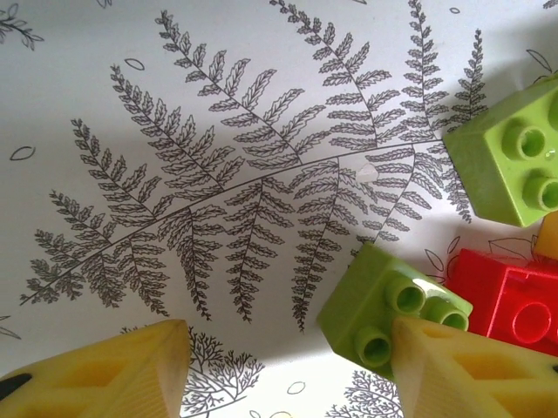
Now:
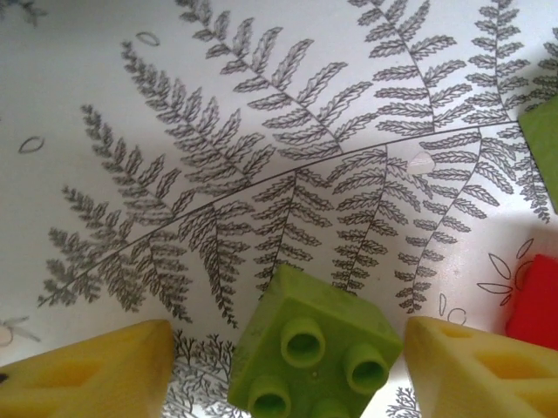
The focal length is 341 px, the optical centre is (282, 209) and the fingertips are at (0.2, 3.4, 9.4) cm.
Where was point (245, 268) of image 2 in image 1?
[218, 265]
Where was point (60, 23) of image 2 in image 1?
[56, 47]
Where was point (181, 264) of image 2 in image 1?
[160, 262]
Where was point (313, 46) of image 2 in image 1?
[276, 75]
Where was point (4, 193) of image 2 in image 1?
out of view
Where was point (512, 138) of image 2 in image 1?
[438, 153]
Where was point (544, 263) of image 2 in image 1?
[469, 256]
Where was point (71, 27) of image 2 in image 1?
[65, 51]
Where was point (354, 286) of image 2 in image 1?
[313, 280]
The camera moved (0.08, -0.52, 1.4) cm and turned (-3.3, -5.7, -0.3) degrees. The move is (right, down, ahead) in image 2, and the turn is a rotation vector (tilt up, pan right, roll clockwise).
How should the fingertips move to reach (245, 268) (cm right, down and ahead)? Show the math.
In image 1: (218, 265)
Lens distortion: small
Without the rotation = (218, 265) rotated by (3.3, 5.7, 0.3) degrees = (253, 244)
Parallax in y = 244 - 268 = -24 px
Pixels from centre = 244 - 209 = 35 px
Depth = (focal length × move down - pixels from centre × move ahead) / parallax = (341 × (-0.52) - 35 × 1.4) / (-24) = (-177.32 - 49) / (-24) = -226.32 / (-24) = 9.4 cm
Right of the camera = (x - centre x) × depth / focal length = (245 - 282) × 9.4 / 341 = -1.0 cm
Down from the camera = (y - centre y) × depth / focal length = (268 - 209) × 9.4 / 341 = 1.6 cm
From the fingertips = (right, down, depth) - fingertips = (-1.0, 1.6, 9.4) - (0.2, 3.4, 9.4) = (-1.2, -1.8, 0.0) cm
Is that point where the fingertips would close? maybe
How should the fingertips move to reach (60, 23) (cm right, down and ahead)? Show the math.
In image 1: (56, 47)
Lens distortion: small
Without the rotation = (56, 47) rotated by (3.3, 5.7, 0.3) degrees = (97, 32)
Parallax in x = 97 - 60 = 37 px
Pixels from centre = 97 - 282 = -185 px
Depth = (focal length × move right - pixels from centre × move ahead) / parallax = (341 × 0.08 - (-185) × 1.4) / 37 = (27.28 - (-259)) / 37 = 286.28 / 37 = 7.7 cm
Right of the camera = (x - centre x) × depth / focal length = (60 - 282) × 7.7 / 341 = -5.0 cm
Down from the camera = (y - centre y) × depth / focal length = (23 - 209) × 7.7 / 341 = -4.2 cm
From the fingertips = (right, down, depth) - fingertips = (-5.0, -4.2, 7.7) - (0.2, 3.4, 9.4) = (-5.2, -7.6, -1.7) cm
Is that point where the fingertips would close? no
